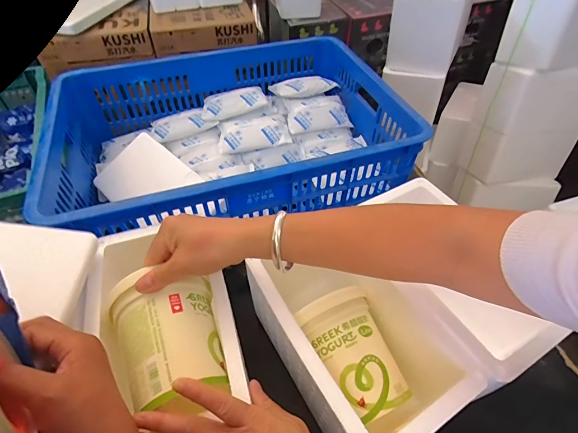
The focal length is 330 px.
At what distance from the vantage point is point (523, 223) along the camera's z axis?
0.255m

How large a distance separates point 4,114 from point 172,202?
53.5cm

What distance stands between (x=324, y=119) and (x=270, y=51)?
0.199m

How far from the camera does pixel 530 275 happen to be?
0.769ft

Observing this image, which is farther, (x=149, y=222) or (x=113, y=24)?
(x=113, y=24)

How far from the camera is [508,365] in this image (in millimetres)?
327

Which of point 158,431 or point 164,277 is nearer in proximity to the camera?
point 158,431

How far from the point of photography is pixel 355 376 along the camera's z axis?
369mm

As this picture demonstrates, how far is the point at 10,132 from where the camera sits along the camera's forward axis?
2.318 feet

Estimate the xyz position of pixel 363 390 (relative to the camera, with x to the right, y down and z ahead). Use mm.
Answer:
(82, 190, 363)

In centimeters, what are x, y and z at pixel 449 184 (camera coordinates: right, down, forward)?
(57.6, -11.6, 119.2)

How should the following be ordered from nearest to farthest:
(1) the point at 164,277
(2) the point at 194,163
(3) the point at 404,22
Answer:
(1) the point at 164,277
(2) the point at 194,163
(3) the point at 404,22

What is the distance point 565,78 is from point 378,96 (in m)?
0.534

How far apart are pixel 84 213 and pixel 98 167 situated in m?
0.316

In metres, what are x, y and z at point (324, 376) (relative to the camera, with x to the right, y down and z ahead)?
(0.034, 0.156, 0.323)

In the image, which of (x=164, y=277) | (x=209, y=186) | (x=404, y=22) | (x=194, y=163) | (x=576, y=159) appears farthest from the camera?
(x=576, y=159)

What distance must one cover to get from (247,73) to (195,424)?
70.3 cm

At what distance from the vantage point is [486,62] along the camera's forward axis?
1231 mm

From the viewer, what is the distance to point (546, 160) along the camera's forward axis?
0.997 meters

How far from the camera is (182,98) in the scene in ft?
2.504

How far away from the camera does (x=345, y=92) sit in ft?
2.496

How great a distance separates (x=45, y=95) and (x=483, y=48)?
4.413 feet

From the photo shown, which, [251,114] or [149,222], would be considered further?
[251,114]
